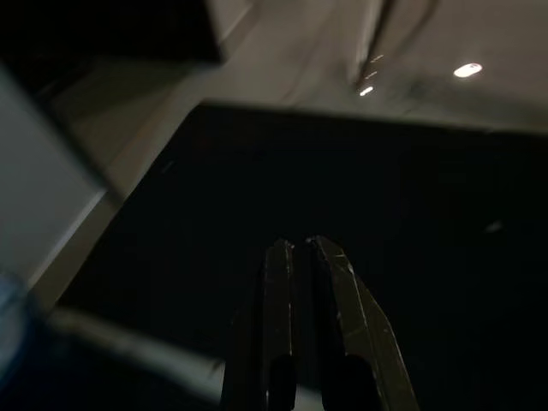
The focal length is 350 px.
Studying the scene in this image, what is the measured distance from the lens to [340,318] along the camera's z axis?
0.235ft

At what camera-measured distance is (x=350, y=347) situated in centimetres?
6.8

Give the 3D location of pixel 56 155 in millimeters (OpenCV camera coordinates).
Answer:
(-557, -122, 875)

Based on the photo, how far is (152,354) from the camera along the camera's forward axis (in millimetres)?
814

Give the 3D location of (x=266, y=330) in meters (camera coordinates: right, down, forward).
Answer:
(-0.002, 0.027, 0.076)

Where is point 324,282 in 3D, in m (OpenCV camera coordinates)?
(0.011, 0.018, 0.082)

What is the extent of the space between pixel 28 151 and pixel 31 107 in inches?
4.26

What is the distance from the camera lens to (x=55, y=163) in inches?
34.39

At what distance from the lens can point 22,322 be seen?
0.621 m

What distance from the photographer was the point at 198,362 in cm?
79.9

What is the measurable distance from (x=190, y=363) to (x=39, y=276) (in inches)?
17.29

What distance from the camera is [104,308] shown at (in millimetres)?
878

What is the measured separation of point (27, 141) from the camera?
822 mm

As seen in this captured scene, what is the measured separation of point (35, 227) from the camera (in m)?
0.847
